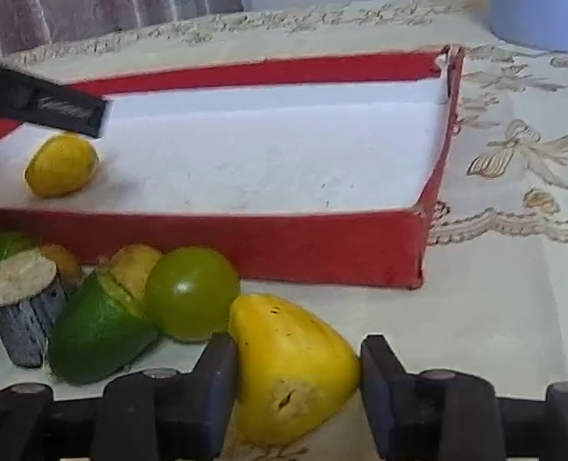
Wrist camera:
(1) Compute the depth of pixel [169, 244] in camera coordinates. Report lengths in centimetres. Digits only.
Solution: 25.1
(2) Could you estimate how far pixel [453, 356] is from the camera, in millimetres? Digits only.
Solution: 196
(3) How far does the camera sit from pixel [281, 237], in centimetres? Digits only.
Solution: 23.2
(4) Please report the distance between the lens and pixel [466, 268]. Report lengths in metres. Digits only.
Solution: 0.236
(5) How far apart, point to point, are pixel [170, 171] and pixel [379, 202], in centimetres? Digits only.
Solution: 13.5
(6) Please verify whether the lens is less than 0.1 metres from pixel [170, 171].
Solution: No
